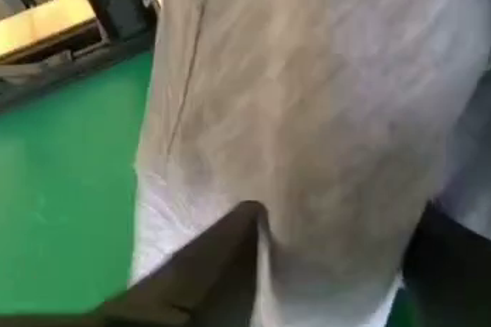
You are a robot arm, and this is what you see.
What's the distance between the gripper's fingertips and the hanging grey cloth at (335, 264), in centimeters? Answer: It measures 0.9 cm.
